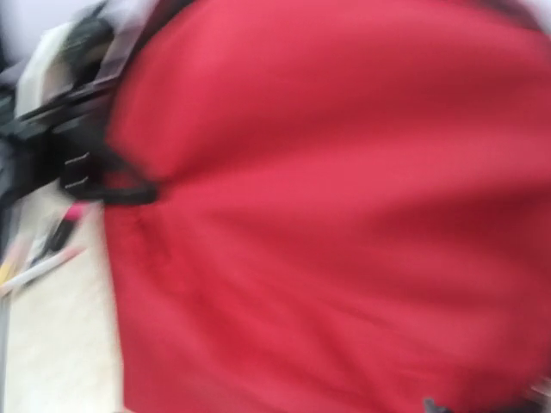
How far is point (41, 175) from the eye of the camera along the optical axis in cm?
28.9

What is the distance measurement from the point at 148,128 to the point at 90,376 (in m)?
0.299

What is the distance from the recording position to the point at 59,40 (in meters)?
0.254

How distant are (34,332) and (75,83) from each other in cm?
33.8

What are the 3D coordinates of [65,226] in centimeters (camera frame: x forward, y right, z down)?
(61.1, -30.3, 3.0)

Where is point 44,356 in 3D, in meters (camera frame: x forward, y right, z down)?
(0.443, -0.253, 0.168)

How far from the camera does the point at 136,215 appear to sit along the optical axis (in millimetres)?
299

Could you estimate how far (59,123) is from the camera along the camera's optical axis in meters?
0.272

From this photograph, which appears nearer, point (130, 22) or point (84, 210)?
point (130, 22)

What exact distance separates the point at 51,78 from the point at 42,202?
18.51 inches

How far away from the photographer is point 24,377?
0.420 metres

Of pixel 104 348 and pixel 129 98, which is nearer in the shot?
pixel 129 98

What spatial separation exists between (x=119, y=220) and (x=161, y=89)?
10.2 cm

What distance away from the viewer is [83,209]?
655mm

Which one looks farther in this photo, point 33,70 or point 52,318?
point 52,318

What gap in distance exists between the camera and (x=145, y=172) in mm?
288

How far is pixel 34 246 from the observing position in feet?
1.918
